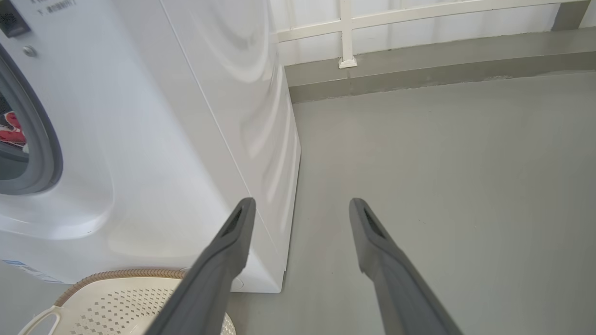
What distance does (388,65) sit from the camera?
90.2cm

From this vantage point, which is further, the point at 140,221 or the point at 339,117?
the point at 339,117

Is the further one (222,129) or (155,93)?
(222,129)

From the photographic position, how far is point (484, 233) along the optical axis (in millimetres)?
442

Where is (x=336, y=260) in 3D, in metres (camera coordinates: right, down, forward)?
(0.076, 0.182, 0.461)

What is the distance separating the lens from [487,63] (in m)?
0.790

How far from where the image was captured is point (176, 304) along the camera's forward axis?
0.057 m

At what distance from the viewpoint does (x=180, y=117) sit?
0.596 feet

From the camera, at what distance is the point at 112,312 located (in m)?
0.408

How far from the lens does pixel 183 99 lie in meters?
0.185

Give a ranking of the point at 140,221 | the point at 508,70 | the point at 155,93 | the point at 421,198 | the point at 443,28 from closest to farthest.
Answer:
the point at 155,93, the point at 140,221, the point at 421,198, the point at 508,70, the point at 443,28

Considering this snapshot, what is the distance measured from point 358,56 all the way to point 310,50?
0.708 feet

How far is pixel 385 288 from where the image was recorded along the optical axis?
2.64 inches

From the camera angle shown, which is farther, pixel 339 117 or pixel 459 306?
pixel 339 117

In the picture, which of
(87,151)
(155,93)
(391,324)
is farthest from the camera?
(87,151)

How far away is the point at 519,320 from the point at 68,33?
59.9 centimetres

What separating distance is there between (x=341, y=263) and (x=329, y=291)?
0.056 m

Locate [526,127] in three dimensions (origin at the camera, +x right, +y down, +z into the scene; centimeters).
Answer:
(61.1, -10.6, 61.5)

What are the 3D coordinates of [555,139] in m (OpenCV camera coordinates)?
(0.643, -0.070, 0.566)

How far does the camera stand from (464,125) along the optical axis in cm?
67.5

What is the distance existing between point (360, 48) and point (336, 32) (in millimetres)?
190

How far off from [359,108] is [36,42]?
0.811 metres

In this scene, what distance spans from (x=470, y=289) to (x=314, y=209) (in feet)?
1.044
